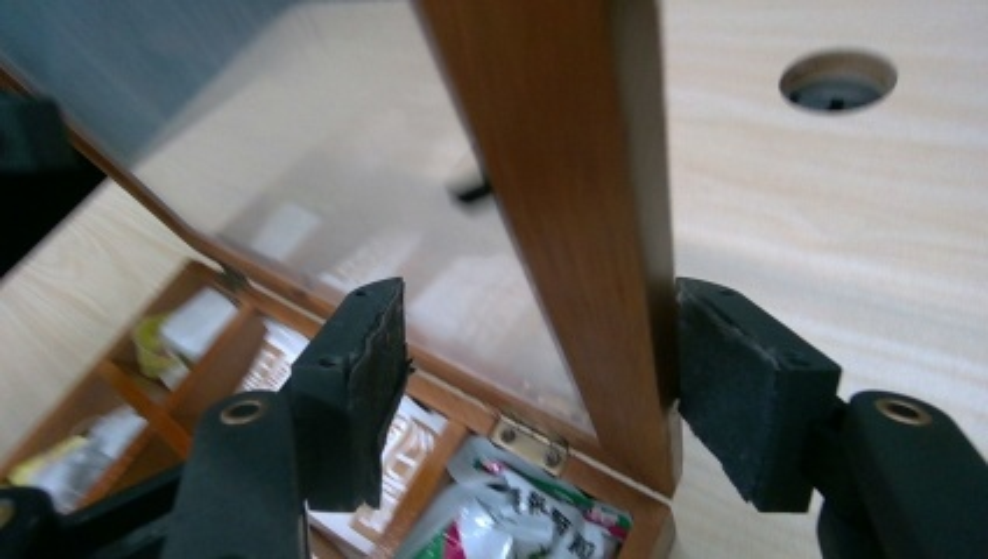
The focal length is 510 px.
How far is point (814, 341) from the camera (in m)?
0.190
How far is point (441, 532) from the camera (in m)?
0.156
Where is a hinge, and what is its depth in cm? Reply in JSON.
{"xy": [544, 450], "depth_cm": 14.9}
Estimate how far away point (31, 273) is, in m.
0.426
